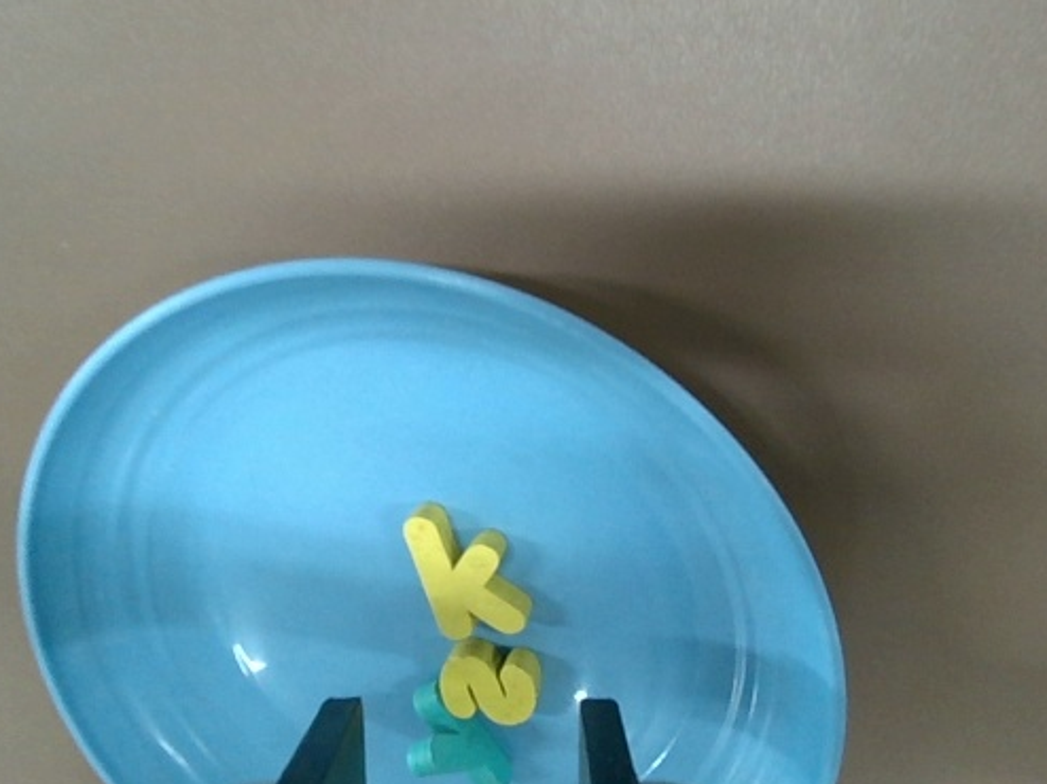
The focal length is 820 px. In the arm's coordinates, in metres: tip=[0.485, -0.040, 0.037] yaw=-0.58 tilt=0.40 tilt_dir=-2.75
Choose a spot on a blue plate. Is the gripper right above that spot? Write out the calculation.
Blue plate: pixel (219, 467)
Spot straight below the gripper: (507, 643)
Gap right in the picture ≈ -0.073 m
Gap up in the picture ≈ 0.036 m
Picture right, in the arm's axes = (cos(yaw), sin(yaw)) = (cos(-0.58), sin(-0.58)) = (0.836, -0.548)
Picture up, in the arm's axes = (-sin(yaw), cos(yaw)) = (0.548, 0.836)
Move = gap right × picture right + gap up × picture up = -0.073 × (0.836, -0.548) + 0.036 × (0.548, 0.836) = (-0.041, 0.070) m
New position = tip + move = (0.485, -0.040) + (-0.041, 0.070) = (0.444, 0.030) m
Length of the move = √((-0.041)² + 0.070²) = 0.081 m
Lined up (within 0.02 m)? 0.081 ≥ 0.02, so no
